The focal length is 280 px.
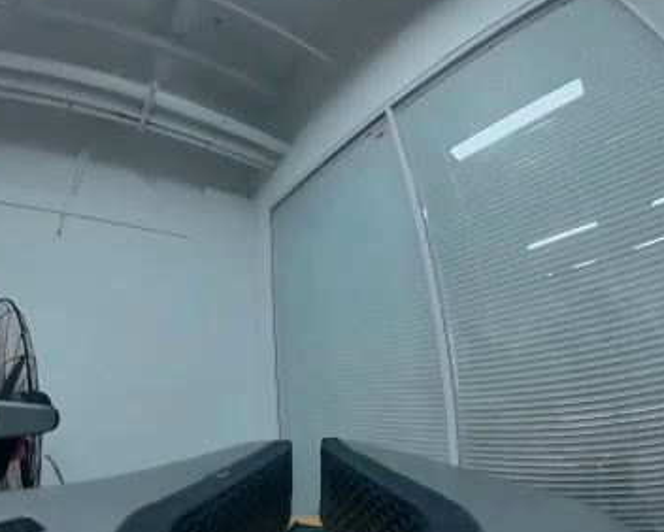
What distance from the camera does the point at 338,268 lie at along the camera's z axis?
145.3cm

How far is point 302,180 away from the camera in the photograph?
1.838m

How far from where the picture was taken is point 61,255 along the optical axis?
129.3 centimetres

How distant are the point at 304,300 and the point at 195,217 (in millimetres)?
1086

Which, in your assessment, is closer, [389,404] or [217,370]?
[389,404]

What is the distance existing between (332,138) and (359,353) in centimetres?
125.1

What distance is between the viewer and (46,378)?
995 millimetres

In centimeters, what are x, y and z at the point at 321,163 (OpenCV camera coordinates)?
(-5.8, -62.7, 170.7)

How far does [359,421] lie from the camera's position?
1.147 m

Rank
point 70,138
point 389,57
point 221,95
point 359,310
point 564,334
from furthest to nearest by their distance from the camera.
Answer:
point 221,95 > point 70,138 > point 389,57 > point 359,310 > point 564,334

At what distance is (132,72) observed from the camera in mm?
1890

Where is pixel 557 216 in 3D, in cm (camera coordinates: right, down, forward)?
(68.7, -16.6, 76.2)

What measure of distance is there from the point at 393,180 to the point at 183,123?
142.7 centimetres

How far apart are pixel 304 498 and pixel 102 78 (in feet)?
8.763

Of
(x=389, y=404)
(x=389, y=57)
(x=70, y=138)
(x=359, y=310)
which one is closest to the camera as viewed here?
(x=389, y=404)

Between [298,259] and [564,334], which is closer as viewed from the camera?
[564,334]

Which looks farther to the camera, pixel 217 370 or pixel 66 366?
pixel 217 370

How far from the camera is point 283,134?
2190 millimetres

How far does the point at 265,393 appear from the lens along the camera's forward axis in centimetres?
168.8

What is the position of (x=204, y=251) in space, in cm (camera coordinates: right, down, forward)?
(-89.8, -11.3, 191.0)

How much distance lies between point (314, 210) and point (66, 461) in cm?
196.3

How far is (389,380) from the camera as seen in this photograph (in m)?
1.086

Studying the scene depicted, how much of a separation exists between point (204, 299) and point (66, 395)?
1005mm
